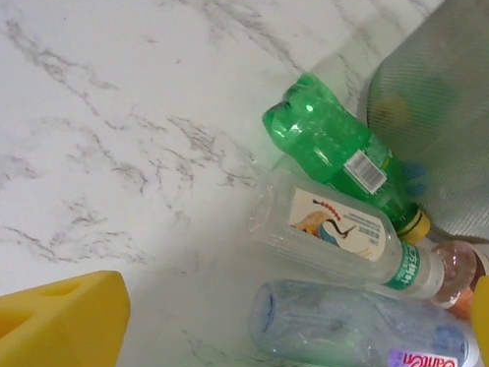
> With x counting up from the image's left edge, would assigning the yellow cap located at [418, 228]'s x to the green bottle located at [311, 126] by mistake give an x that is too large or too small?
A. too large
B. too small
A
> Always grabbing the rightmost remaining item in view, which of the green bottle located at [311, 126] or the yellow cap located at [418, 228] gets picked second?
A. the yellow cap
B. the green bottle
B
> Scrolling through this picture from its upper end, which of the yellow cap located at [418, 228] or the green bottle located at [311, 126] do you come across first?
A. the yellow cap
B. the green bottle
B
